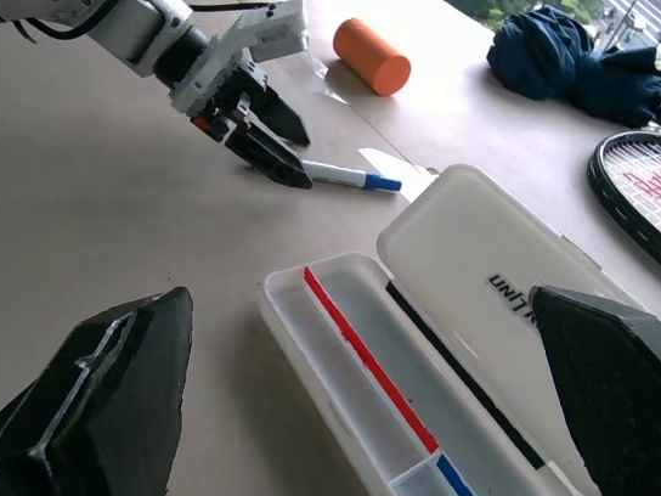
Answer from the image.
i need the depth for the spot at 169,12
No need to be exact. 0.31 metres
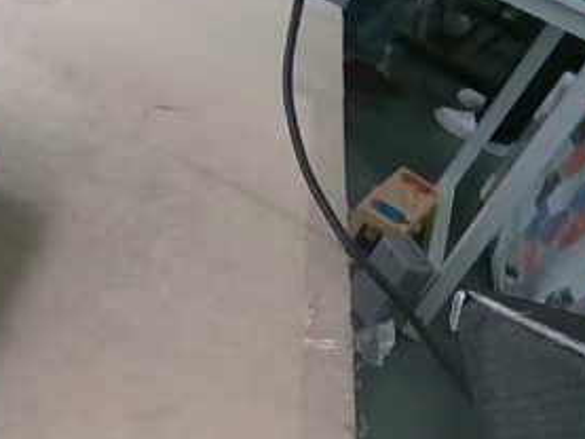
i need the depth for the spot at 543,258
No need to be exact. 1.67 metres
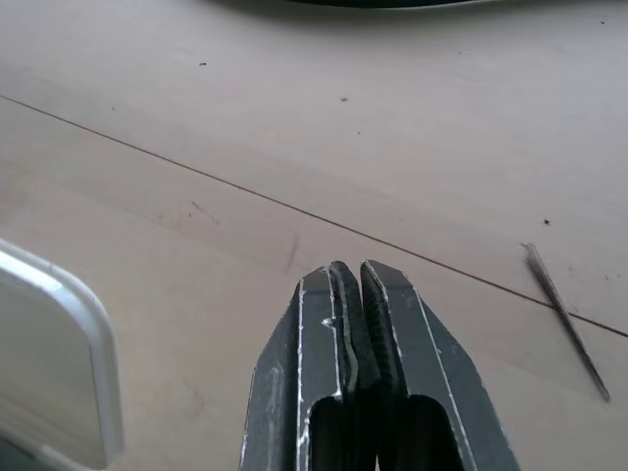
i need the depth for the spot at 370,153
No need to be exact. 0.20 metres
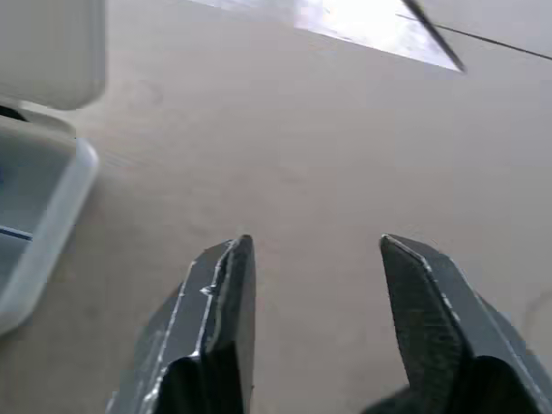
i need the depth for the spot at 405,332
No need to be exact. 0.08 metres
